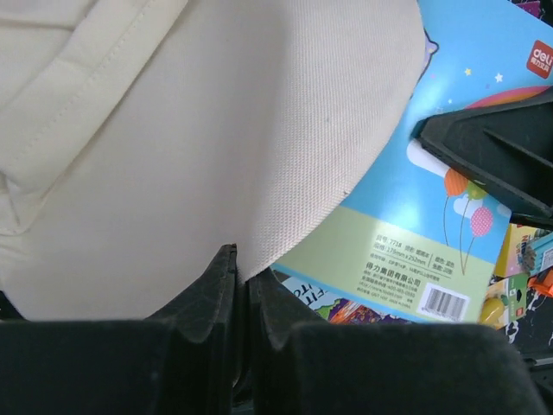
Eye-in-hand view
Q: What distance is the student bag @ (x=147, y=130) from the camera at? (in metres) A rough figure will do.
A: 0.24
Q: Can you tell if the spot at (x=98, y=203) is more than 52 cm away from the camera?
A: No.
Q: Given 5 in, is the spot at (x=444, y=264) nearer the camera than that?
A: No.
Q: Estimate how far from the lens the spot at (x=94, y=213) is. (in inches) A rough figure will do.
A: 10
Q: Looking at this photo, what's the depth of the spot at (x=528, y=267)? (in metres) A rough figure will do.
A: 0.46
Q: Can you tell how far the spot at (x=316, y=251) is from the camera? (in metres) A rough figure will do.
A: 0.20
